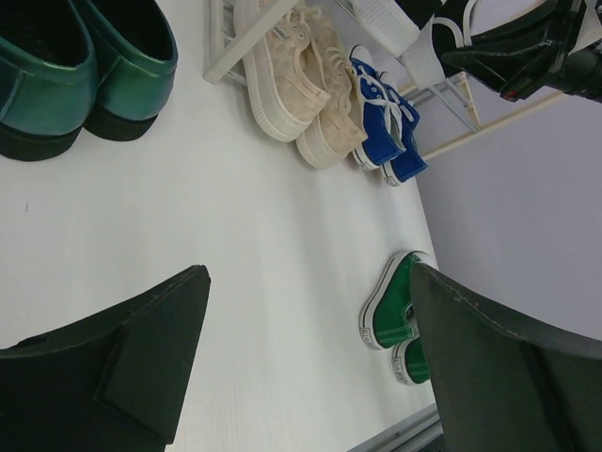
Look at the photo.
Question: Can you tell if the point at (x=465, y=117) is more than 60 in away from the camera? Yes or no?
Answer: No

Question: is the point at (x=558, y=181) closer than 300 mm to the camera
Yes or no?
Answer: No

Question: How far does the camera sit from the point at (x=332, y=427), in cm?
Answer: 44.9

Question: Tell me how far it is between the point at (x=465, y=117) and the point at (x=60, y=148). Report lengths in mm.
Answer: 609

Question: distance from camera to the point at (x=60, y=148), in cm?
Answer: 30.6

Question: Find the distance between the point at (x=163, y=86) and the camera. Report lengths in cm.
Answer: 32.2

